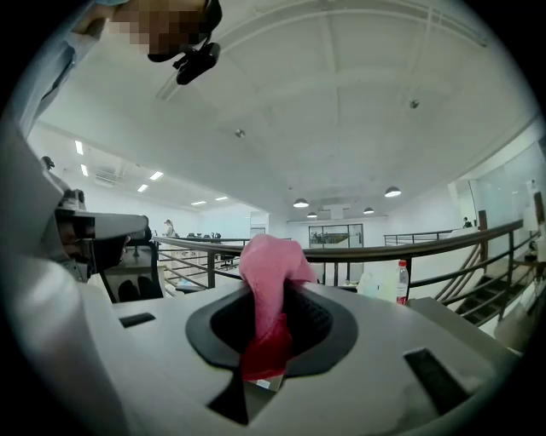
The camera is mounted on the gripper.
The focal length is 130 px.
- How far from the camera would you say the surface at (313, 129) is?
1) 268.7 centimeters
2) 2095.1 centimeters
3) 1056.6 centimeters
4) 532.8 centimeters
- 1
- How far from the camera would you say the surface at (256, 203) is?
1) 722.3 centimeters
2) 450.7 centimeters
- 2
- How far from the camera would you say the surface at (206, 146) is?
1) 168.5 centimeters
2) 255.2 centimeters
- 2
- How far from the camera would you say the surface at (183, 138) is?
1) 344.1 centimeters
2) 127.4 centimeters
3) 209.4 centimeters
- 3
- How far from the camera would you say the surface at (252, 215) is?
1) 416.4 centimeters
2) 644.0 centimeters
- 2
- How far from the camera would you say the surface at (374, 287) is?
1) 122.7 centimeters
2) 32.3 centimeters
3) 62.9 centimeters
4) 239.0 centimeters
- 2
